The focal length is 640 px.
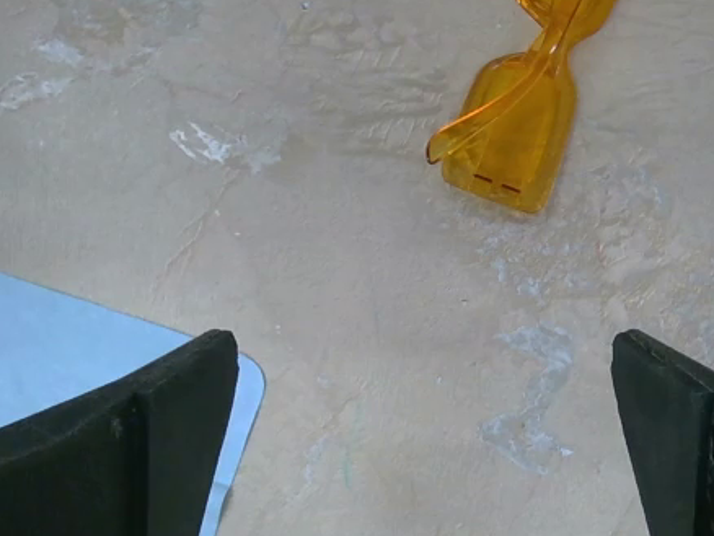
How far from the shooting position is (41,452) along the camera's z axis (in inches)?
3.31

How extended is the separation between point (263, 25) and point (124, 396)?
0.206m

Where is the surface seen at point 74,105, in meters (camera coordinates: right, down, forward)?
(-0.115, -0.066, 0.275)

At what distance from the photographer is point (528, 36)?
0.863 feet

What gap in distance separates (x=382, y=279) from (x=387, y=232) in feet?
0.063

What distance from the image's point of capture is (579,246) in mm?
253

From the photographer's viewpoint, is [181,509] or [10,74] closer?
[181,509]

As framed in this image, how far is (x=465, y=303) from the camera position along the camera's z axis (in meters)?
0.254

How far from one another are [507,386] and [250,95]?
0.519 ft

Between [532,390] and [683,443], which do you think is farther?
[532,390]

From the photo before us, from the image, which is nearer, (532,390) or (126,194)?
(532,390)

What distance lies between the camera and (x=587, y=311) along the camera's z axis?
25.0 centimetres

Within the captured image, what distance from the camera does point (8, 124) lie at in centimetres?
27.6

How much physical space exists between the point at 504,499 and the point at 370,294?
96mm

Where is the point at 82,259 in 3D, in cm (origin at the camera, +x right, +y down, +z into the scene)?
(-10.9, -0.3, 26.7)

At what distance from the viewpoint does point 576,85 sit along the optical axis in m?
0.260

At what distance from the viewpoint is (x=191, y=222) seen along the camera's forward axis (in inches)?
10.46
